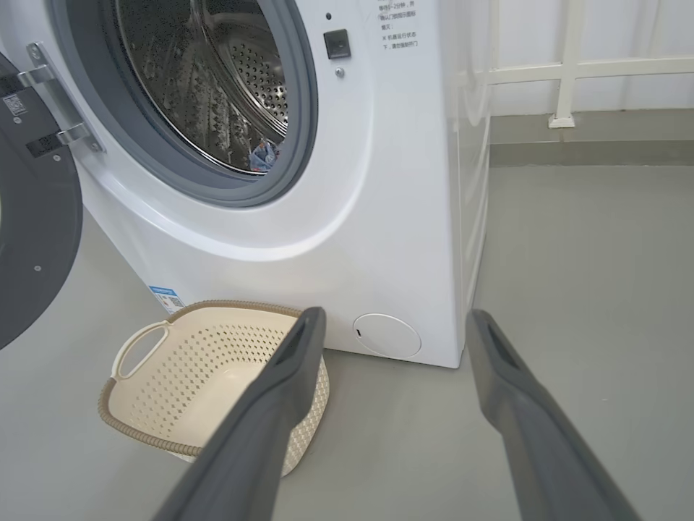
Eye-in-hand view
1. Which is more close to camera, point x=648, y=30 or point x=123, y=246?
Point x=123, y=246.
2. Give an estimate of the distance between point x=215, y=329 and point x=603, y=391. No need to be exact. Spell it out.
Fifty-eight centimetres.
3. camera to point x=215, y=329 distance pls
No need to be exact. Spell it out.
Sixty centimetres.
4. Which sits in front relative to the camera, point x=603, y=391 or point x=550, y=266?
Point x=603, y=391.
